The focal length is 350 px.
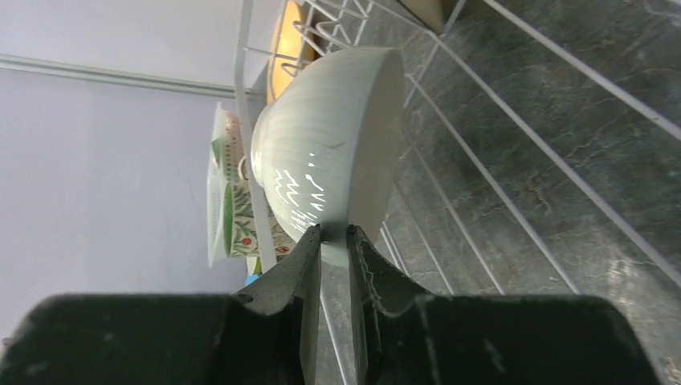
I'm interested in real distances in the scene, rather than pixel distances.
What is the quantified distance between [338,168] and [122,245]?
100.0 centimetres

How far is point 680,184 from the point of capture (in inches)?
4.97

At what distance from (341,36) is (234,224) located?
25.8 centimetres

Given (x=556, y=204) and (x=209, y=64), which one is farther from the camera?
(x=209, y=64)

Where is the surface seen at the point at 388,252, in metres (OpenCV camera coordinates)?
(0.043, 0.051, 0.304)

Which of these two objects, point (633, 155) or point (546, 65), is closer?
point (633, 155)

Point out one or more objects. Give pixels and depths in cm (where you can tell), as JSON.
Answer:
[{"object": "rack wires", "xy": [493, 185]}, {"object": "bowl", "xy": [329, 153], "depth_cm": 13.3}]

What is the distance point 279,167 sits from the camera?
143 mm

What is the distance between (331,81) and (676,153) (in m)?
0.13

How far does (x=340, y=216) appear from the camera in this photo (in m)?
0.14

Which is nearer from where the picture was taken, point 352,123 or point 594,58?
point 352,123

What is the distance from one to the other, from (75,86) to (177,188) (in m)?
0.36

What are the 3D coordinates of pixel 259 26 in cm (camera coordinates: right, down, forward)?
(-15.5, -32.8, 67.8)

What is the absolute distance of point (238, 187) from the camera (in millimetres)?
449

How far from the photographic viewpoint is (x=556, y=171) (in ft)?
0.55

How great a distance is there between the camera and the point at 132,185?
943 millimetres

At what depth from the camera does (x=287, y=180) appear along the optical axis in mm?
143

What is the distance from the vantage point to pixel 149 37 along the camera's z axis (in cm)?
73.6
